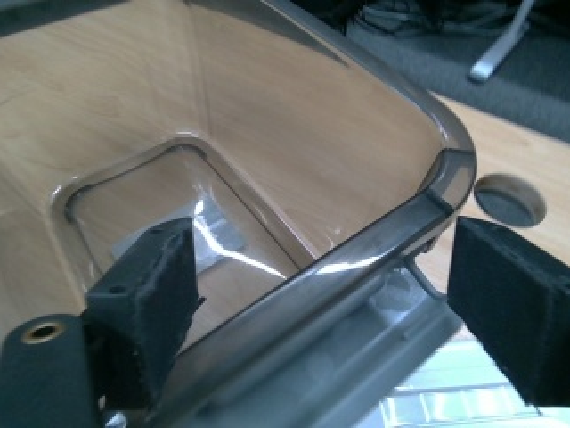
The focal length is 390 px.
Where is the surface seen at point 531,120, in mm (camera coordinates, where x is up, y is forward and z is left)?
(319, 1299, -841)

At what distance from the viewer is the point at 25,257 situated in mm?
241

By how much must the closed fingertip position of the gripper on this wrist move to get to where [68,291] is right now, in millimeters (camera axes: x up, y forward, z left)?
(-39, 116, 137)

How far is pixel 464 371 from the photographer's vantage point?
0.643ft

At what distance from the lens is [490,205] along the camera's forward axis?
28.1 cm

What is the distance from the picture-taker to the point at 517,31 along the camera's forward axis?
152.9cm

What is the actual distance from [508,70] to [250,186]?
157.7 cm

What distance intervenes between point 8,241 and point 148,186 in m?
0.09

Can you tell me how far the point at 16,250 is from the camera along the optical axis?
0.24 meters

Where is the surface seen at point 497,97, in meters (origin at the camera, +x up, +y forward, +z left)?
(0.419, 1.371, -0.764)

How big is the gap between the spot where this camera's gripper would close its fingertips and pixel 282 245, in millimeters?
137

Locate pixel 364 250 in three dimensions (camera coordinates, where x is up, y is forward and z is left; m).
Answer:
(-0.009, 0.092, -0.019)

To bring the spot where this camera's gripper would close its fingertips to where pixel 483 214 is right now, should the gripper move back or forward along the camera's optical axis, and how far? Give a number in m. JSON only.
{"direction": "forward", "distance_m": 0.155}

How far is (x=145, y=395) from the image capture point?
0.216 ft

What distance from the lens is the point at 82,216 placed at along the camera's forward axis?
26.0 centimetres

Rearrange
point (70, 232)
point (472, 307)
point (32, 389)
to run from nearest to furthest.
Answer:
1. point (32, 389)
2. point (472, 307)
3. point (70, 232)

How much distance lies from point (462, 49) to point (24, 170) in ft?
5.54

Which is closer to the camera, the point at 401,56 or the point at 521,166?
the point at 521,166

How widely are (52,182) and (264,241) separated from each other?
160mm

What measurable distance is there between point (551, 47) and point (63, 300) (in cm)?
196.4

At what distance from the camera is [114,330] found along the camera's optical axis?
2.53 inches

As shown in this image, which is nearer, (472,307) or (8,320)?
(472,307)

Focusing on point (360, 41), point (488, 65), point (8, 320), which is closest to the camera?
point (8, 320)

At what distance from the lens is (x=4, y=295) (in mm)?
226

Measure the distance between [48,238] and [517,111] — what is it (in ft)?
4.89

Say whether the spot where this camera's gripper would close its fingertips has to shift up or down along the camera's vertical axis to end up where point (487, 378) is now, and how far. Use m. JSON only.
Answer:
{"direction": "down", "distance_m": 0.077}
